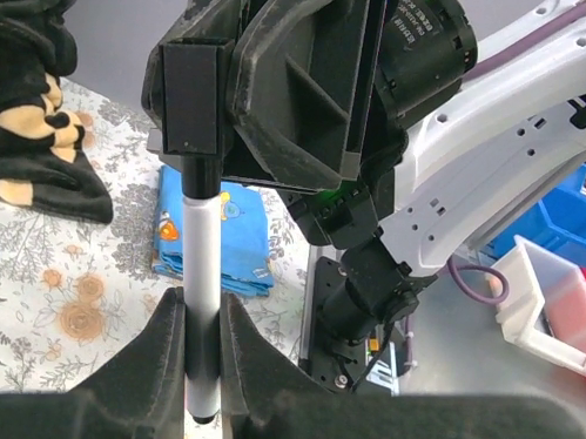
Depth estimate for the white pen at <201, 254>, please. (Unit: inches) Tell me briefly. Its depth is about 4.6 inches.
From this vantage point, how far off is the surface at <289, 309> (inches)? Tell me briefly. 24.1 inches.
Quick one: depth of the surface at <214, 61> (inches)? Tell me briefly. The camera is 4.0 inches from the surface at <214, 61>.
What is the distance between the white pen at <201, 254> and the surface at <99, 186>, measured point to point (inches)? Tell me briefly. I'd say 19.8 inches.
Which of these is closer to the viewer: the surface at <261, 149> or the surface at <99, 186>? Tell me briefly. I'd say the surface at <261, 149>.
